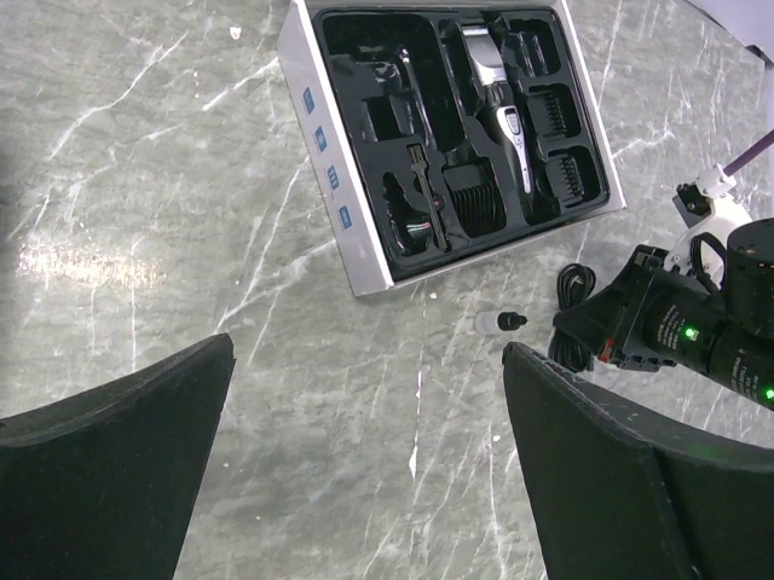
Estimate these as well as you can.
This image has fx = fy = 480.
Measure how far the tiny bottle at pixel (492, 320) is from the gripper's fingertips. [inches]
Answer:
about 11.9 in
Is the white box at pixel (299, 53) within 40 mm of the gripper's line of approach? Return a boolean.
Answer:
false
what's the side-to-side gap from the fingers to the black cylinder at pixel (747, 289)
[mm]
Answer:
215 mm to the right
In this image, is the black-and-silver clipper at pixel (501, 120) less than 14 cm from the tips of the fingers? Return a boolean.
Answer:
false
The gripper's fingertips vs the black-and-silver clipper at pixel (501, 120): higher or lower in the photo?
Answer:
lower
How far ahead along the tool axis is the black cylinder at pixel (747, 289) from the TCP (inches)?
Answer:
about 3.8 in
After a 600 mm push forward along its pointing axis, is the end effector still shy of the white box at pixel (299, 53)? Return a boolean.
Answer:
false
